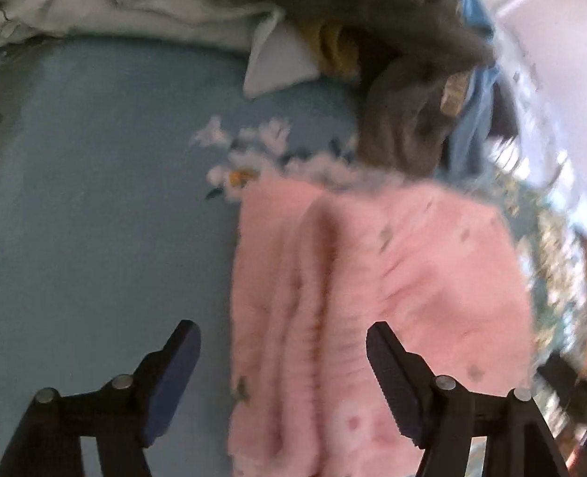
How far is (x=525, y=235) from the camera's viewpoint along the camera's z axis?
38.9 centimetres

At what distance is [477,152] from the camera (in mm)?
336

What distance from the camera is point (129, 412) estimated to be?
5.5 centimetres

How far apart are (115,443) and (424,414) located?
7.9 cm

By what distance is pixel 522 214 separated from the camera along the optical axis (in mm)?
399

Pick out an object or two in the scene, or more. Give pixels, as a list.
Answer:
- blue floral bedsheet (88, 198)
- folded pink fleece garment (369, 316)

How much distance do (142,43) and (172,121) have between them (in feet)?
0.39

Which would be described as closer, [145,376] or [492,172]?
[145,376]

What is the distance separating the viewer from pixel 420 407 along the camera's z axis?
0.209ft

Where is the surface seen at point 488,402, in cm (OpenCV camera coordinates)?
(6.1, 4.9, 6.2)

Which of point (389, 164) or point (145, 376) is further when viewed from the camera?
point (389, 164)

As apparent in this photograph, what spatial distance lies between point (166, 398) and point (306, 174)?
241mm

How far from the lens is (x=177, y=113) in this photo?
242 mm

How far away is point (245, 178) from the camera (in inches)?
9.93

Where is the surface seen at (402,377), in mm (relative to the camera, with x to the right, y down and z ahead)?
(34, 42, 77)

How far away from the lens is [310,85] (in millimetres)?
301

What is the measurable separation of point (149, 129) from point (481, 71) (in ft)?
1.42

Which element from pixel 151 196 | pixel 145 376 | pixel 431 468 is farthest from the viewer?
pixel 151 196
